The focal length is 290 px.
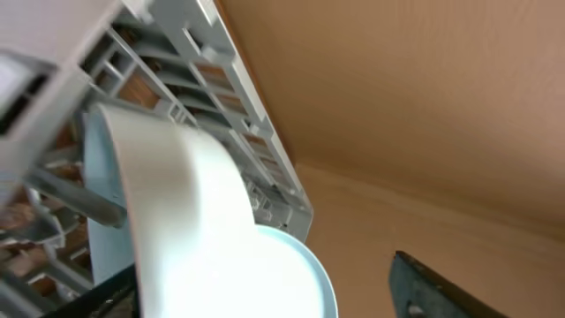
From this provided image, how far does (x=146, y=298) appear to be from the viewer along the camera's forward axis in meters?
0.074

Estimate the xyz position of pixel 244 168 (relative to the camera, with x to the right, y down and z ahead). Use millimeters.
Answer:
(-46, 13, 370)

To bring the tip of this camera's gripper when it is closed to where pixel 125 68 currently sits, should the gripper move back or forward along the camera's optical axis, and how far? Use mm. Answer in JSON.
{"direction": "forward", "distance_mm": 115}

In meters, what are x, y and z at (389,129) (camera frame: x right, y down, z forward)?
(0.148, -0.039, 0.385)

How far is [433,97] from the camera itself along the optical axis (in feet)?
0.963

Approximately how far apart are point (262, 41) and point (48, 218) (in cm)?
25.7

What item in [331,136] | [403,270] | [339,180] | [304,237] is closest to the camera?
[403,270]

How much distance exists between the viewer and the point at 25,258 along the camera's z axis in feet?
0.616

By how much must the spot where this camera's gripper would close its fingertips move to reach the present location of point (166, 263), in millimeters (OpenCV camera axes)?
(-32, -5, -13)

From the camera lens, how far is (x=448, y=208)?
548 mm

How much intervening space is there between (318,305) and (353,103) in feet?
0.785

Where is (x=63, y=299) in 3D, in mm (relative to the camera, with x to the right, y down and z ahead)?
(-165, 107, 216)

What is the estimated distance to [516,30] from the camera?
0.198 meters

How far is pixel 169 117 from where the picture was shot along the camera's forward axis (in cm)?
25.7

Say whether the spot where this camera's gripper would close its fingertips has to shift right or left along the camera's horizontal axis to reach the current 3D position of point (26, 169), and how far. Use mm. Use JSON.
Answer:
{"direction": "left", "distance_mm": 83}

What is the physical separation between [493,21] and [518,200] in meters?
0.354

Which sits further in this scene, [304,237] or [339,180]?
[339,180]

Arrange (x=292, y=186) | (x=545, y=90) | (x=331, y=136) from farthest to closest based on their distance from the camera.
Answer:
(x=331, y=136) > (x=292, y=186) > (x=545, y=90)

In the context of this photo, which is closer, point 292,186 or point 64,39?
point 64,39

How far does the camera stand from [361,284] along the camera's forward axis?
541mm

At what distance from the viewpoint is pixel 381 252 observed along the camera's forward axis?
22.04 inches

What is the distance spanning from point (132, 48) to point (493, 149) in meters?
0.388

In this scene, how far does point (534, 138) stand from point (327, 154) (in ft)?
1.004

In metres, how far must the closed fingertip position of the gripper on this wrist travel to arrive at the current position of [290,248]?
0.221

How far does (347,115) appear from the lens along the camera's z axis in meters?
0.393

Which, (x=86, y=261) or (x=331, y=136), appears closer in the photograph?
(x=86, y=261)

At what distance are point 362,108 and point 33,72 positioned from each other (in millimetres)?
328
